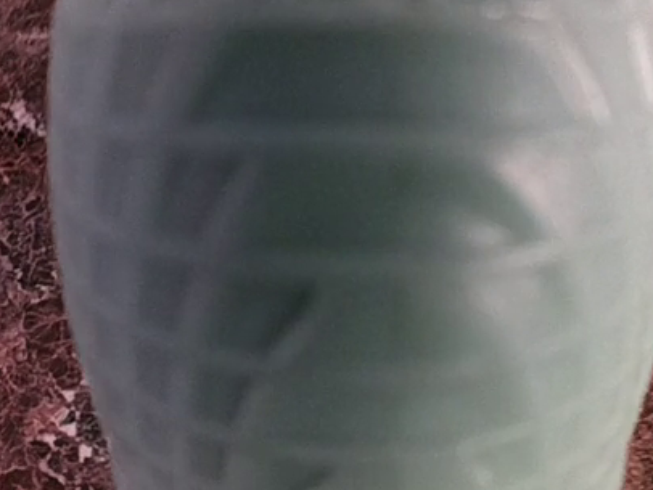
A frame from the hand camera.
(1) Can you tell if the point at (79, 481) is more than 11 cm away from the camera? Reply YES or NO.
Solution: YES
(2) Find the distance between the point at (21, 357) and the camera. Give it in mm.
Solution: Roughly 197 mm.
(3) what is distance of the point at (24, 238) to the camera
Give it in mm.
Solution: Close to 208 mm.
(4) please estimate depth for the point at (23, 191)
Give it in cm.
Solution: Estimated at 21 cm.
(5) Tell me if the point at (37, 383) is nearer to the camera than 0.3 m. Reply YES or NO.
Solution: YES
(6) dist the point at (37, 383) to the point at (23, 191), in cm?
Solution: Looks like 8 cm.
